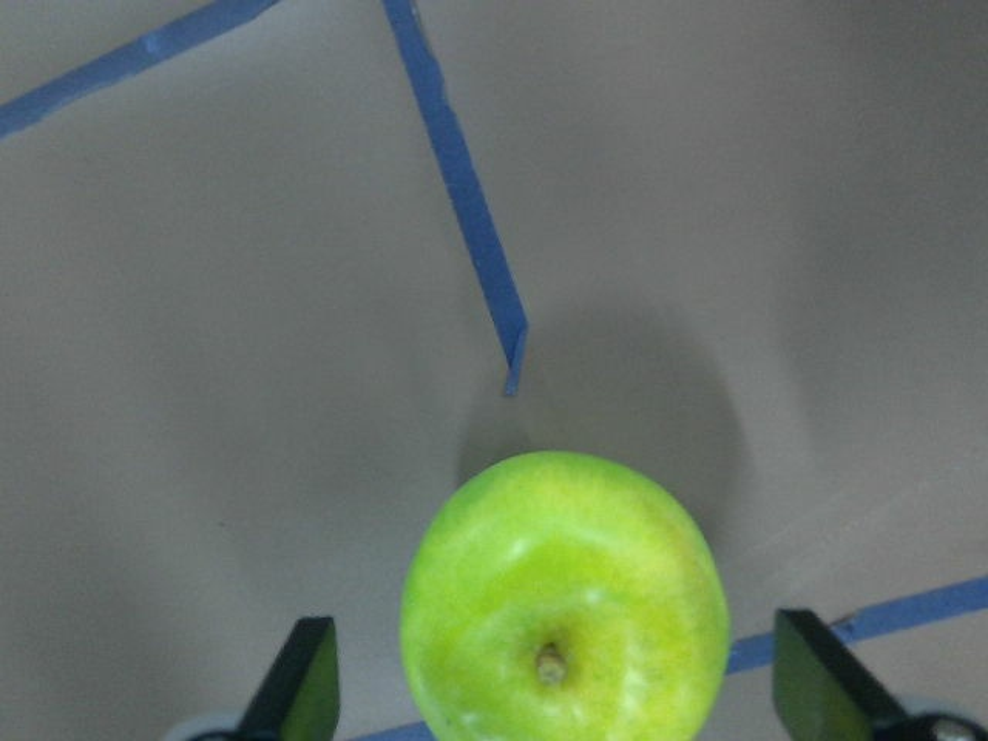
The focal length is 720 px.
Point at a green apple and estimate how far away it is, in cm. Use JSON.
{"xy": [564, 605], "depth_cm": 16.2}
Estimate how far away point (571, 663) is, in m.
0.162
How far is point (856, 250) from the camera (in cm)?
20.0
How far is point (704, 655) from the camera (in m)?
0.163
